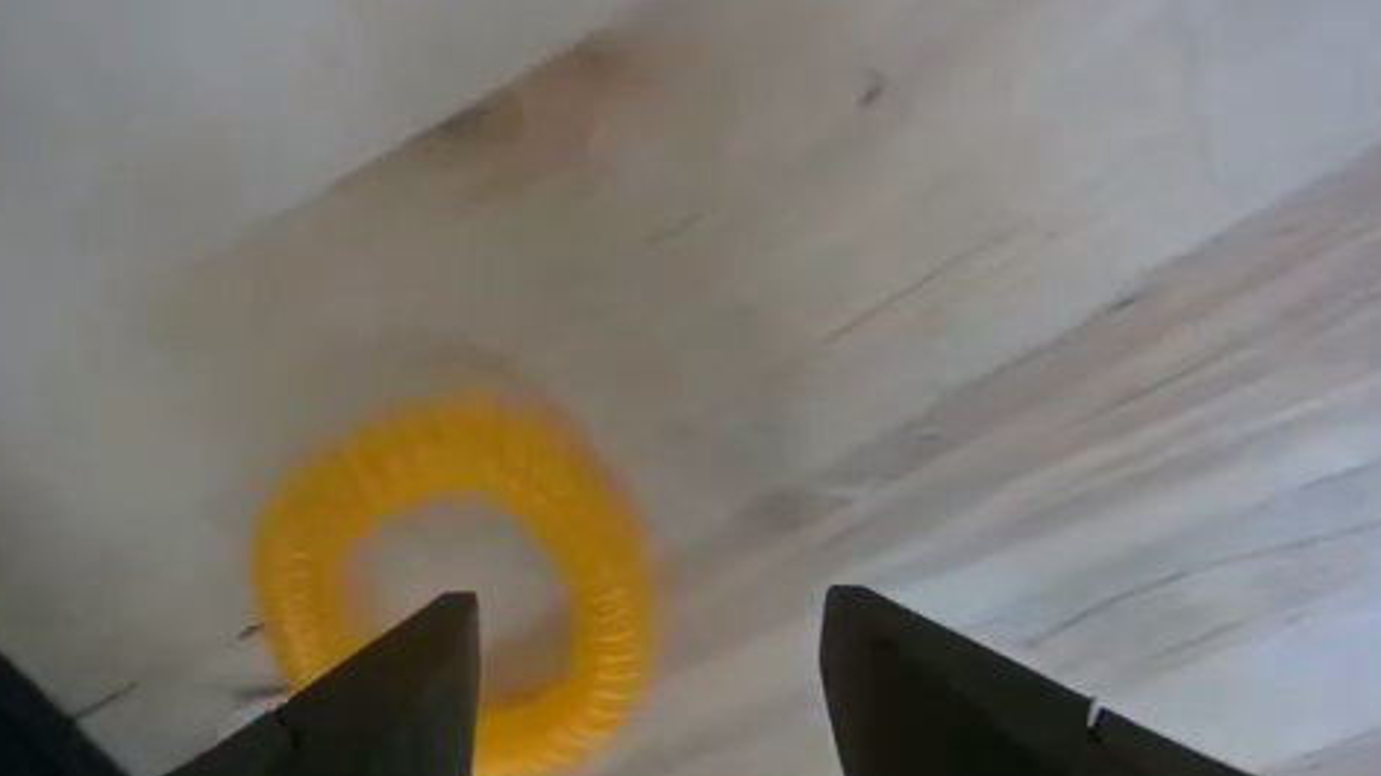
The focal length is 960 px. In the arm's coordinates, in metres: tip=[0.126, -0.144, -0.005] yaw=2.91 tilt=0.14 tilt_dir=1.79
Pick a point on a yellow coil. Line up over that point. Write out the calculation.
Yellow coil: pixel (468, 445)
Where the gripper would land: (653, 584)
Gap right in the image: about -0.021 m
Gap up in the image: about 0.021 m
Image right, in the arm's axes = (cos(yaw), sin(yaw)) = (cos(2.91), sin(2.91)) = (-0.973, 0.230)
Image up, in the arm's axes = (-sin(yaw), cos(yaw)) = (-0.230, -0.973)
Move = gap right * image right + gap up * image up = -0.021 * (-0.973, 0.230) + 0.021 * (-0.230, -0.973) = (0.016, -0.025) m
New position = tip + move = (0.126, -0.144) + (0.016, -0.025) = (0.142, -0.169) m
Distance to move = sqrt(0.016^2 + (-0.025)^2) = 0.030 m
Lined up to begin with (within 0.02 m)? 0.030 >= 0.02, so no
